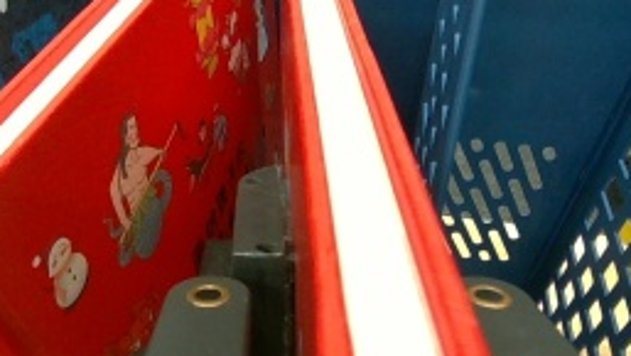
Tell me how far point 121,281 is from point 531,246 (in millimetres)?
254

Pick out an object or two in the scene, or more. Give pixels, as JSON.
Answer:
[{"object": "red hardcover book", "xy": [369, 251]}]

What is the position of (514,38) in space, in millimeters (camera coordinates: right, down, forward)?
(78, -56, 219)

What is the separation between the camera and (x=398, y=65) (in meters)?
0.233

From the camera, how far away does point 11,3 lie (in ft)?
0.562

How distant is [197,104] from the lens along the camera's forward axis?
140mm

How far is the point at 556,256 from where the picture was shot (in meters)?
0.281

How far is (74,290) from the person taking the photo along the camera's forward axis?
0.078 metres

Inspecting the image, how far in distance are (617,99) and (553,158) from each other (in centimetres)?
3.8

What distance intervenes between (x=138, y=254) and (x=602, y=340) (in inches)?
7.82

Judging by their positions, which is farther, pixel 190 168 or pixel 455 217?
pixel 455 217

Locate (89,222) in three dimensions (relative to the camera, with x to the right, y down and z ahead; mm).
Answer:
(-36, 7, 81)

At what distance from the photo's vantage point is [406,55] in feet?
0.752

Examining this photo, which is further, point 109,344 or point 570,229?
point 570,229

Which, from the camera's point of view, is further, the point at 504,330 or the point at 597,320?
the point at 597,320

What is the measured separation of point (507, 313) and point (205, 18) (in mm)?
108

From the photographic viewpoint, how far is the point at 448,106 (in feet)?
0.470

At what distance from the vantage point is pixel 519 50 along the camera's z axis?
0.222m
